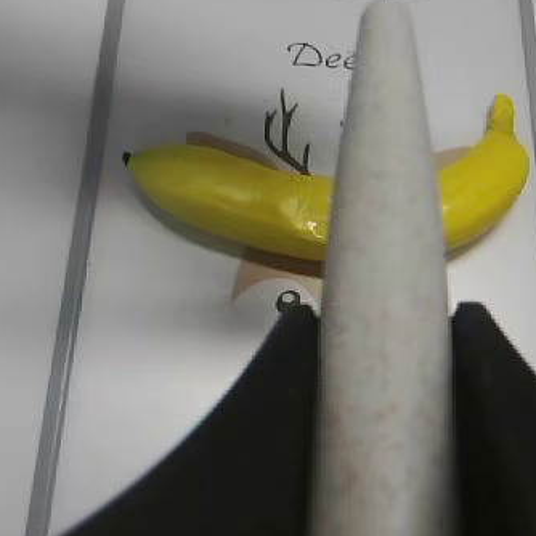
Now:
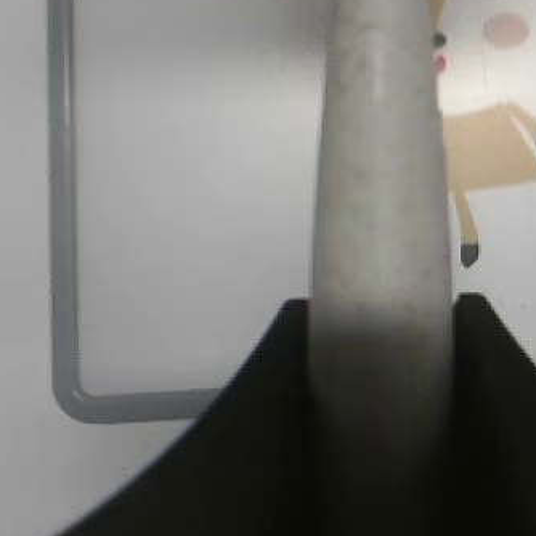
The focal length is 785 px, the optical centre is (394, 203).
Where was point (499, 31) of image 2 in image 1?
hidden
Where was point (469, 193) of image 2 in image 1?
hidden
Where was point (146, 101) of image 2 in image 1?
[125, 371]
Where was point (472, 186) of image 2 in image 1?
hidden
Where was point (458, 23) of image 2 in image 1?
hidden
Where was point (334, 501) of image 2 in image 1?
moved
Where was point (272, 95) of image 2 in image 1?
[218, 371]
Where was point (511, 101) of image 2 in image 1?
hidden
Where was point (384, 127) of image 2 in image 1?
moved
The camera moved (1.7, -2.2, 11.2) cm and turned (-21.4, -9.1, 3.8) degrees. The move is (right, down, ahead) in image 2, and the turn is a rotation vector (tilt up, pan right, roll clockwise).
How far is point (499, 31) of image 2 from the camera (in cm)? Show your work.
Match in image 1: hidden, so can't triangulate
Estimated depth ≈ 23.3 cm
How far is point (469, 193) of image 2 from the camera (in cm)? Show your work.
Match in image 1: hidden, so can't triangulate
Estimated depth ≈ 23.0 cm
